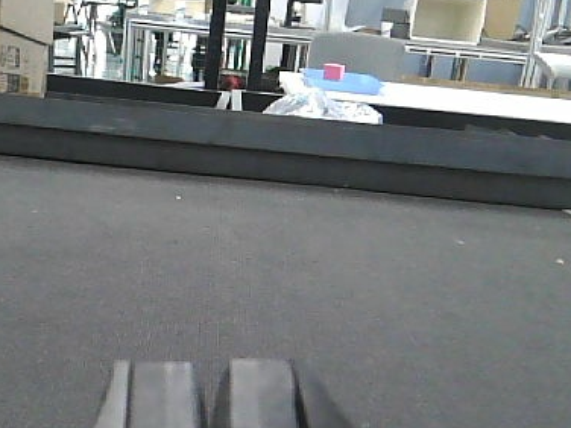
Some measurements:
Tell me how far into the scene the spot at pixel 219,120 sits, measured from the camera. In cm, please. 92.4 cm
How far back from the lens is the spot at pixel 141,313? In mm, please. 539 mm
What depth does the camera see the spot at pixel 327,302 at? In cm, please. 60.3 cm
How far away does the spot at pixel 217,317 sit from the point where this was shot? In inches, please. 21.7 in
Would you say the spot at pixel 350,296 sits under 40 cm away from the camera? no
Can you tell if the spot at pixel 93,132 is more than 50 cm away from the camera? yes
